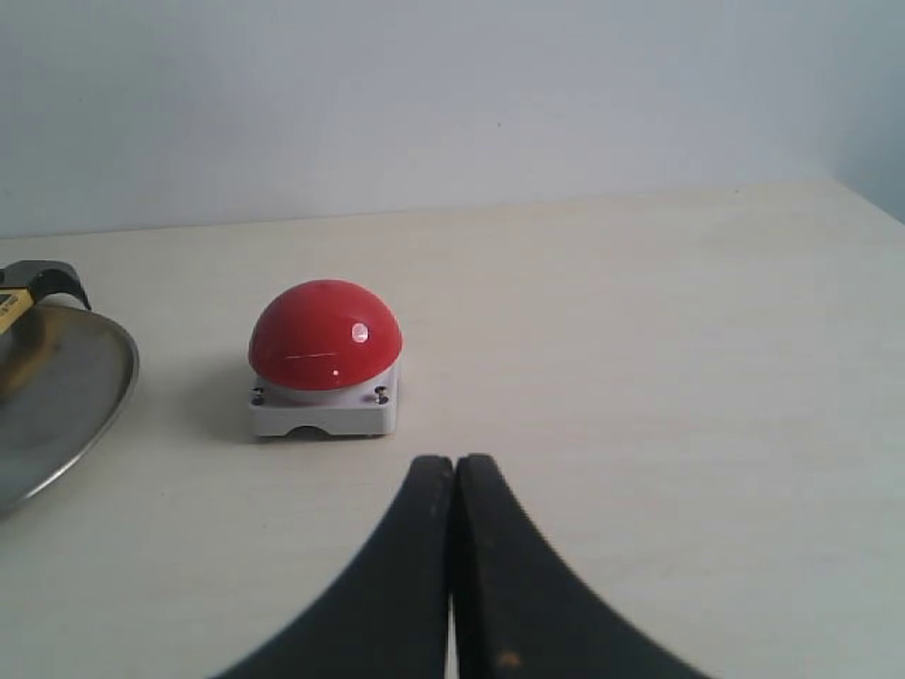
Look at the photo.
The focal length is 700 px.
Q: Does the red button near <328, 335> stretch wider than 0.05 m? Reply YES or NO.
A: YES
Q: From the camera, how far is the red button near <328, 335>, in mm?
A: Around 382 mm
